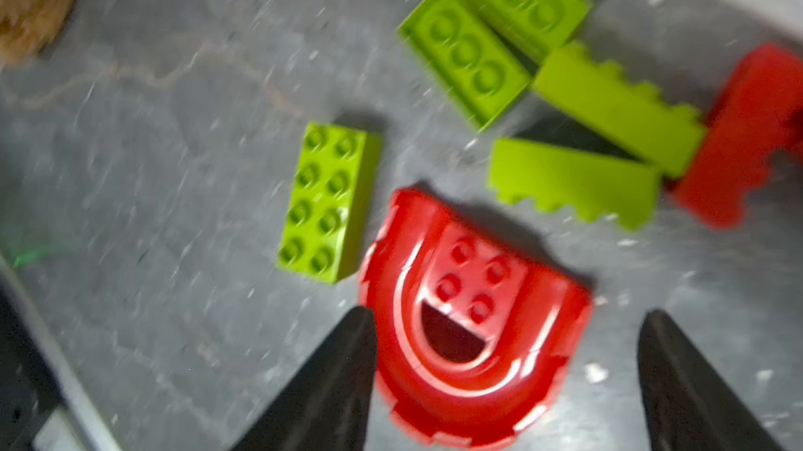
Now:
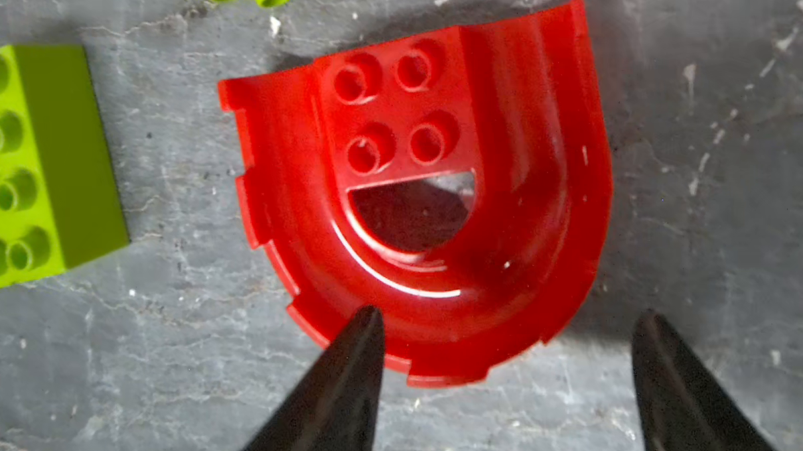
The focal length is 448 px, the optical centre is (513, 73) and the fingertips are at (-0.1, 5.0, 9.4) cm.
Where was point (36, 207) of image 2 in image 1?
[334, 237]
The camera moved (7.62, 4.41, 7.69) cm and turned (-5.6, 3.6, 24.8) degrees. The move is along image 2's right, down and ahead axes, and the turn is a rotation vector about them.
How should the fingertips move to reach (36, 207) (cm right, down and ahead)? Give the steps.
Same point in image 1: (334, 237)
Lens distortion: small
Corrected for the turn = (334, 237) rotated by (5.6, -3.6, -24.8) degrees = (385, 257)
Disparity in x = 385 - 36 = 349 px
Pixels from centre = 385 - 513 = -128 px
Depth = (focal length * move right - pixels from centre * move ahead) / disparity = (448 * 7.62 - (-128) * 7.69) / 349 = (3413.76 - (-984.32)) / 349 = 4398.08 / 349 = 12.6 cm
Right of the camera ~ -13.5 cm
Down from the camera ~ 3.5 cm
From the fingertips = (right, down, depth) - fingertips = (-13.5, 3.5, 12.6) - (-0.1, 5.0, 9.4) = (-13.4, -1.5, 3.2) cm
Would the fingertips close on that exact spot? no
